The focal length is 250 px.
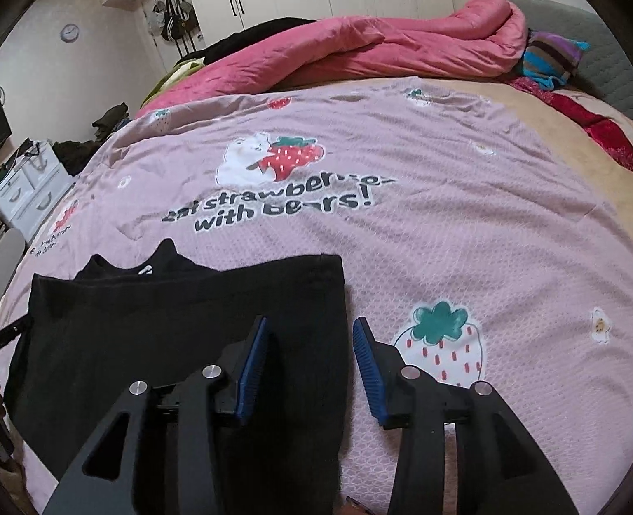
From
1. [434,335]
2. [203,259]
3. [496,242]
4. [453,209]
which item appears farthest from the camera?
[203,259]

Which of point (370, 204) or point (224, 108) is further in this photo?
point (224, 108)

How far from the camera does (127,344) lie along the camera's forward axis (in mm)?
143

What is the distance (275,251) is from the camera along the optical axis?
19.3cm

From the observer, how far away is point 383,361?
8.3 centimetres

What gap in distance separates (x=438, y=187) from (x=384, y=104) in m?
0.255

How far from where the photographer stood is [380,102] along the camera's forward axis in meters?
0.371

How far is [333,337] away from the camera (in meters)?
0.130

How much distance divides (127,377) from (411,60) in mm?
903

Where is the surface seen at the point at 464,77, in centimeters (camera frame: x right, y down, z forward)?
(48.3, -58.4, 55.7)

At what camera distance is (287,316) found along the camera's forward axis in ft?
0.453

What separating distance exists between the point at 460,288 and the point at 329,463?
128 millimetres

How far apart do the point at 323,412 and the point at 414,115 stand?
39.2cm

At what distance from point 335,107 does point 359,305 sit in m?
0.369

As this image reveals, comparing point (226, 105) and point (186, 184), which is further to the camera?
point (226, 105)

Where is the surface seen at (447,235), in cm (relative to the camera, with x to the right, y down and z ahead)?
(9.7, -1.6, 17.0)

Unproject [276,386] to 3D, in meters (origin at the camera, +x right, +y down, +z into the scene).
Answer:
(-0.020, 0.065, 0.114)

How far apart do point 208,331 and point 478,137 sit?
1.242 ft

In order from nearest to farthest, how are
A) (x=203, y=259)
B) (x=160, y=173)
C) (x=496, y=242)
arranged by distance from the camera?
(x=496, y=242) → (x=203, y=259) → (x=160, y=173)

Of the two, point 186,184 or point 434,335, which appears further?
point 186,184

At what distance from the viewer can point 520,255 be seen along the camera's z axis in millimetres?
144

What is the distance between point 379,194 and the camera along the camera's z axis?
0.694 ft

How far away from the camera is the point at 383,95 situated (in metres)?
0.397
